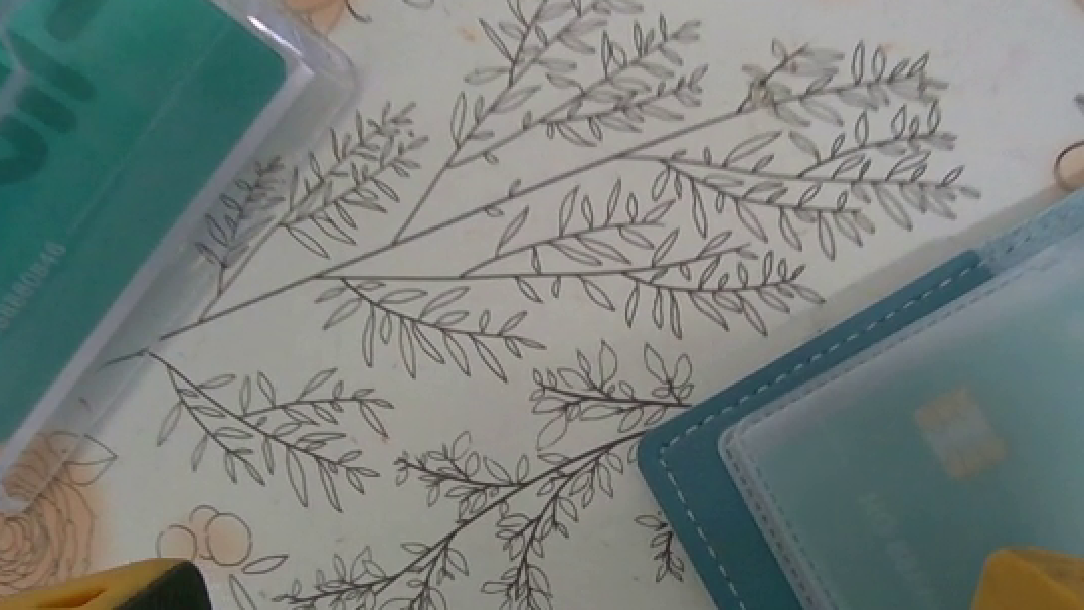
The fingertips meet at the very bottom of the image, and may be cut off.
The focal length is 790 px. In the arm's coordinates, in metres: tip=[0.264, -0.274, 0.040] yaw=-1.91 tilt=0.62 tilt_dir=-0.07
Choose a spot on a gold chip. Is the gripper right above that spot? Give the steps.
Gold chip: pixel (964, 427)
Where the gripper would land: (628, 551)
Gap right in the picture ≈ 0.050 m
Gap up in the picture ≈ 0.019 m
Picture right, in the arm's axes = (cos(yaw), sin(yaw)) = (cos(-1.91), sin(-1.91)) = (-0.333, -0.943)
Picture up, in the arm's axes = (-sin(yaw), cos(yaw)) = (0.943, -0.333)
Move = gap right × picture right + gap up × picture up = 0.050 × (-0.333, -0.943) + 0.019 × (0.943, -0.333) = (0.001, -0.053) m
Goal = tip + move = (0.264, -0.274) + (0.001, -0.053) = (0.265, -0.327) m
Distance to move = √(0.001² + (-0.053)²) = 0.053 m
Lined up (within 0.02 m)? 0.053 ≥ 0.02, so no
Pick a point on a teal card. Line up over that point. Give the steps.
Teal card: pixel (119, 119)
Where the gripper would land: (628, 551)
Gap right in the picture ≈ -0.075 m
Gap up in the picture ≈ 0.069 m
Picture right, in the arm's axes = (cos(yaw), sin(yaw)) = (cos(-1.91), sin(-1.91)) = (-0.333, -0.943)
Picture up, in the arm's axes = (-sin(yaw), cos(yaw)) = (0.943, -0.333)
Move = gap right × picture right + gap up × picture up = -0.075 × (-0.333, -0.943) + 0.069 × (0.943, -0.333) = (0.090, 0.048) m
Goal = tip + move = (0.264, -0.274) + (0.090, 0.048) = (0.354, -0.226) m
Distance to move = √(0.090² + 0.048²) = 0.102 m
Already lined up (within 0.02 m)? 0.102 ≥ 0.02, so no
